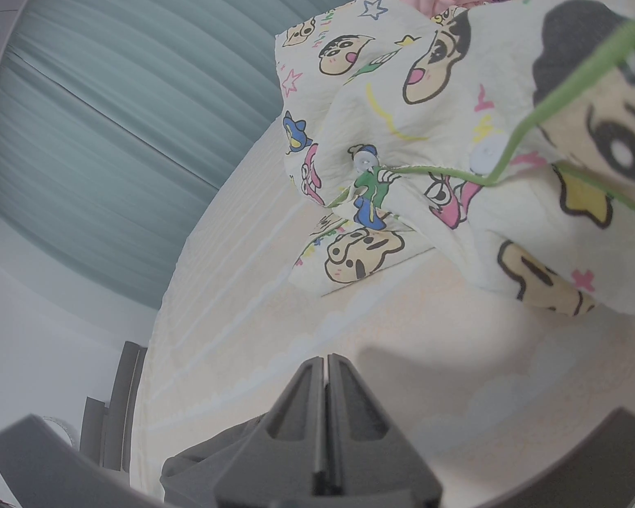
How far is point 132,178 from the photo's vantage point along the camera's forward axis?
1161 millimetres

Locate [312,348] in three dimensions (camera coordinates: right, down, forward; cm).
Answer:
(-0.3, 6.1, 13.0)

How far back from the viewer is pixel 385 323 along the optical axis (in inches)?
4.09

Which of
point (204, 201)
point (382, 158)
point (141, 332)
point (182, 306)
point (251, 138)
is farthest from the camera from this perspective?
point (141, 332)

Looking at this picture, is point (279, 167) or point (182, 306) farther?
point (182, 306)

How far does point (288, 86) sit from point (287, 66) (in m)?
0.025

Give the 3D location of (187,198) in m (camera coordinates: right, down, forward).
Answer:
(-0.954, -0.399, 1.386)

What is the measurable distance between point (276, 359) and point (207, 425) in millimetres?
136

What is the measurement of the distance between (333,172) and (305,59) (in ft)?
0.359

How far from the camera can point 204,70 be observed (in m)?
0.905

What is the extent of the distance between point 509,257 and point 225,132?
1.513m

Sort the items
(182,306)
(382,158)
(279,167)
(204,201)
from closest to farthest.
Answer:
1. (382,158)
2. (279,167)
3. (182,306)
4. (204,201)

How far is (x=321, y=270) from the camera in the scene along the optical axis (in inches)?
5.20

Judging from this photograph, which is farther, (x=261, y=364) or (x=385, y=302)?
(x=261, y=364)

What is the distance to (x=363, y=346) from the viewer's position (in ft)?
0.350

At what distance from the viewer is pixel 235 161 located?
1.313 m

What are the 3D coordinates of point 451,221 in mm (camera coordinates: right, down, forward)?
(51, -12, 72)

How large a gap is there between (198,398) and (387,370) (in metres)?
0.249

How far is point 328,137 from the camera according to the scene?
0.122 meters

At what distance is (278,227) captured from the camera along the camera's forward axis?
0.830ft

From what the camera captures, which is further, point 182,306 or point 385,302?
point 182,306

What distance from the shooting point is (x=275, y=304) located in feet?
0.603

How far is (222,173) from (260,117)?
1.496 feet
